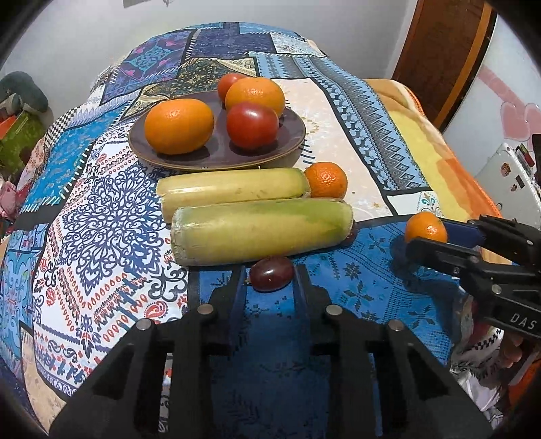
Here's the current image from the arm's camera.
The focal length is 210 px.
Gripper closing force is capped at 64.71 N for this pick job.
- Distance from camera to the spot at pixel (177, 84) minus distance to the spot at pixel (270, 173): what is it in centimeters?
- 14.4 cm.
- Which is the more faraway one, the spot at pixel (250, 159) or the spot at pixel (128, 260)?
- The spot at pixel (250, 159).
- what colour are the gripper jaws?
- black
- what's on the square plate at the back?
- The plate is actually round, and it holds orange and red round fruit-like items.
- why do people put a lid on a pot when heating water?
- The lid traps heat and steam, so the water boils sooner.
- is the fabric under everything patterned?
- yes, it is
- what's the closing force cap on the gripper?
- The closing force is capped at 64.71 N.
- Who's closer to the camera, the plate near (291, 149) or the mandarin near (326, 180)?
- The mandarin.
